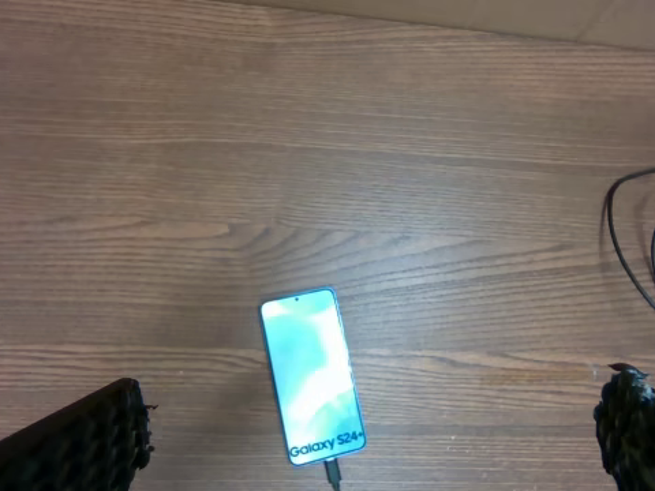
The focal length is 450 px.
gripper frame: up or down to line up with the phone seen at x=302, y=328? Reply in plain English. In the tool frame, the vertical direction toward the phone seen at x=302, y=328 is down.
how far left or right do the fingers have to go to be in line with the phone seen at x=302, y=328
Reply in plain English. Measured sideways from the fingers, the position of the phone is 0.057m to the left.
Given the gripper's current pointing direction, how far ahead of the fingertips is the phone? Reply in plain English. The gripper's remaining advance to be level with the phone is 0.283m.
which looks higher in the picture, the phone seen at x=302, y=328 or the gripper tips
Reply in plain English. In the picture, the phone seen at x=302, y=328 appears higher than the gripper tips.
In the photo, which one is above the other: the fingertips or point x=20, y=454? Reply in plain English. In the photo, the fingertips are above point x=20, y=454.
